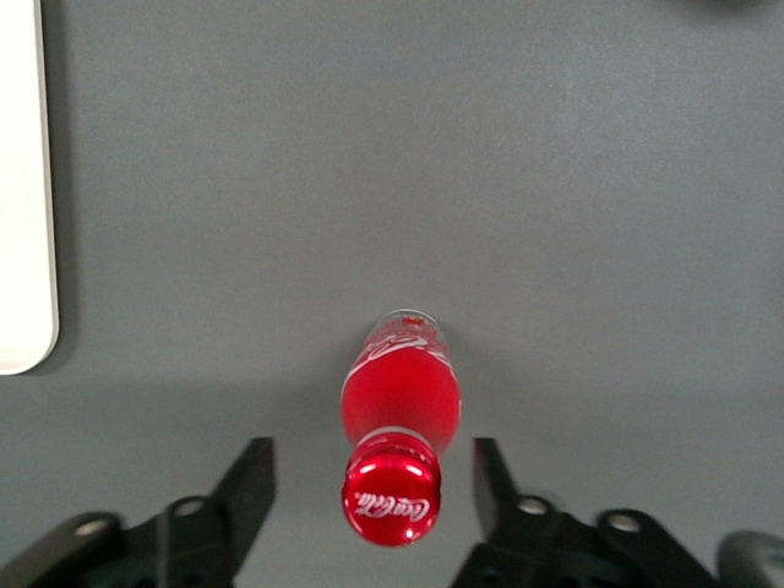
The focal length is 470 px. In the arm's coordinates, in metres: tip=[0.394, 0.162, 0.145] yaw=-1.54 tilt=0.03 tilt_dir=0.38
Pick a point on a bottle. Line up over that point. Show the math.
Bottle: pixel (401, 392)
Spot straight below the gripper: (368, 456)
Gap right in the image ≈ 0.011 m
Gap up in the image ≈ 0.016 m
Image right, in the arm's axes = (cos(yaw), sin(yaw)) = (cos(-1.54), sin(-1.54)) = (0.031, -1.000)
Image up, in the arm's axes = (-sin(yaw), cos(yaw)) = (1.000, 0.031)
Move = gap right * image right + gap up * image up = 0.011 * (0.031, -1.000) + 0.016 * (1.000, 0.031) = (0.016, -0.011) m
Target = tip + move = (0.394, 0.162) + (0.016, -0.011) = (0.410, 0.151) m
Distance to move = sqrt(0.016^2 + (-0.011)^2) = 0.019 m
Already lined up (within 0.02 m)? 0.019 < 0.02, so yes
